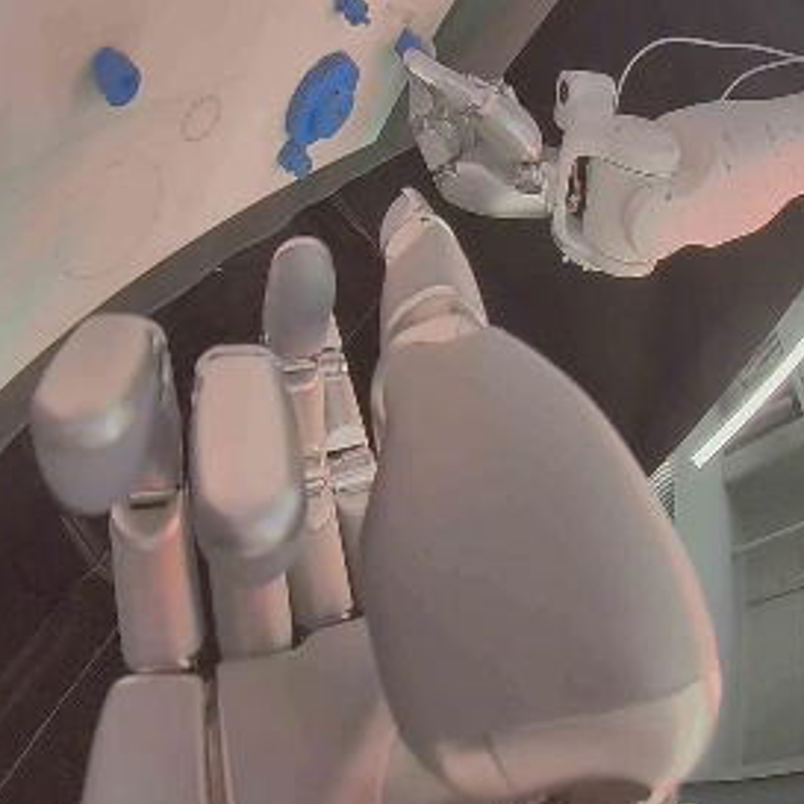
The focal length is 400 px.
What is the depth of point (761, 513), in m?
2.019
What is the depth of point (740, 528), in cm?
210.2
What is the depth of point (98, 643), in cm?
46.1
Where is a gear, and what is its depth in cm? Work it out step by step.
Position in the image: (319, 110)
Opposite edges: (281, 164), (351, 59)
Apparent size = √((351 - 281)² + (164 - 59)²) = 126 px
Actual size ≈ 7.8 cm
Depth = focal length · actual size / apparent size = 400 · 7.8 / 126 = 24.8 cm
